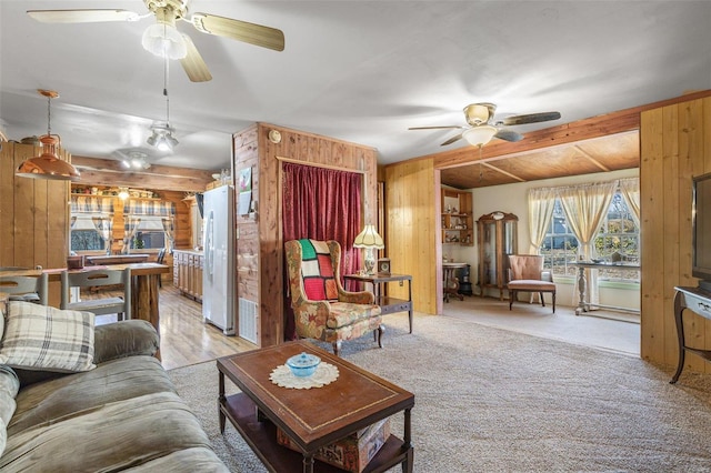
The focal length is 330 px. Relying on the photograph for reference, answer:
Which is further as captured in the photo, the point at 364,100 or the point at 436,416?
the point at 364,100

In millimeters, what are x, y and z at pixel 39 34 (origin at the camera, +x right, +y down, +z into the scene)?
(-1957, -1249, 2037)

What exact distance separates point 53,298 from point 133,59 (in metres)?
3.24

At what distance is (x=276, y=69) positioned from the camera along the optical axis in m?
2.51

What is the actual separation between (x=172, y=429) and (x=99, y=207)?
858 centimetres

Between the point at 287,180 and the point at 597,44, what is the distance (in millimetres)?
3022

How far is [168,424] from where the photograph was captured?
4.17 feet

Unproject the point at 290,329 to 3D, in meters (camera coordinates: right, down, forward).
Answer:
(-0.77, 1.10, 3.89)

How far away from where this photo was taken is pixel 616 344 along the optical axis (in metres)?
3.62

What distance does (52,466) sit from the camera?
3.38 ft

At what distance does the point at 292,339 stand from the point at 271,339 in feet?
0.90

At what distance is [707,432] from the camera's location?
198cm

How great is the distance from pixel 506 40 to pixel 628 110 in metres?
2.12

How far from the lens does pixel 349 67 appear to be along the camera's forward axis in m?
2.48

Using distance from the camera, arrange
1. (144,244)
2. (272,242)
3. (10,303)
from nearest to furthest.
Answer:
(10,303), (272,242), (144,244)

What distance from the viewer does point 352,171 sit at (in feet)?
14.9

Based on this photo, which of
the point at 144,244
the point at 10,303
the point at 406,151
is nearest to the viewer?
the point at 10,303

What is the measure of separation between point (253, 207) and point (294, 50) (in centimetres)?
188

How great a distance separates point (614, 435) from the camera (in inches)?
76.7

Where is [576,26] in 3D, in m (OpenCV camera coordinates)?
(1.35, -1.29, 2.02)

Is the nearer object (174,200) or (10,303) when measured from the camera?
(10,303)

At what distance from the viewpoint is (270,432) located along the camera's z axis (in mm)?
1649

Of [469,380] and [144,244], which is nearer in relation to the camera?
[469,380]
